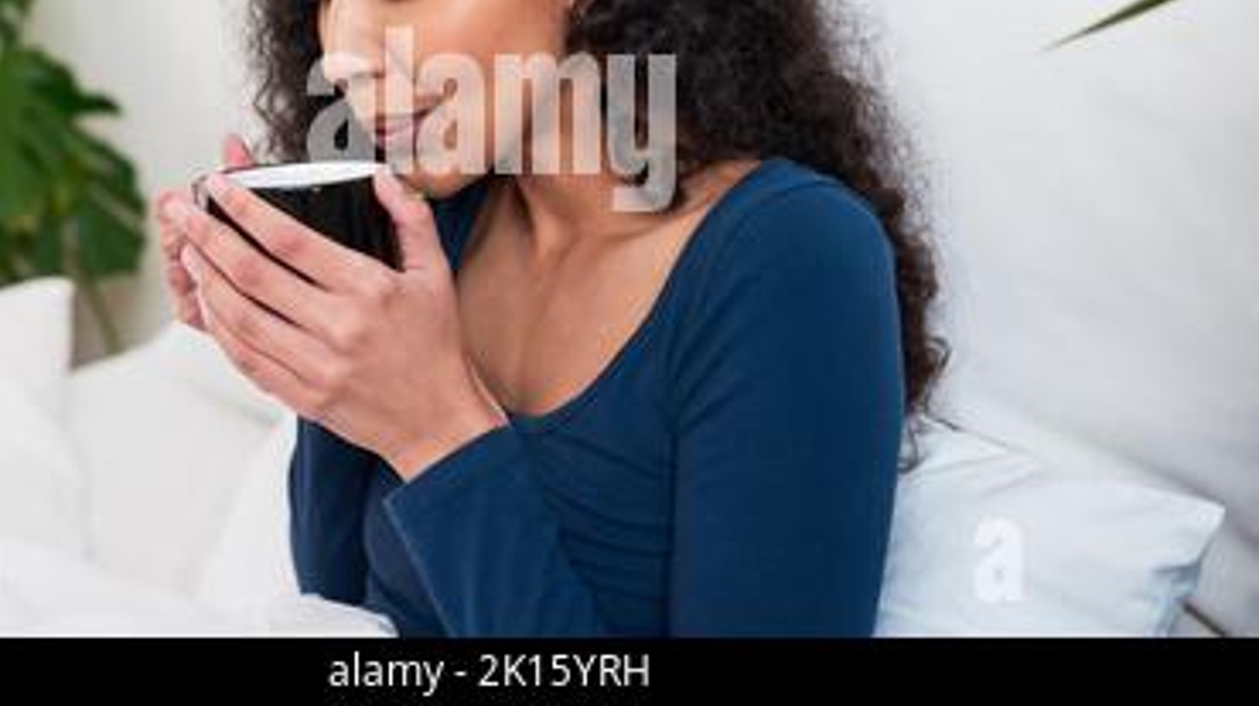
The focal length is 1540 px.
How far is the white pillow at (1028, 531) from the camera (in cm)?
93.8
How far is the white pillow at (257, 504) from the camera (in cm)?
120.6
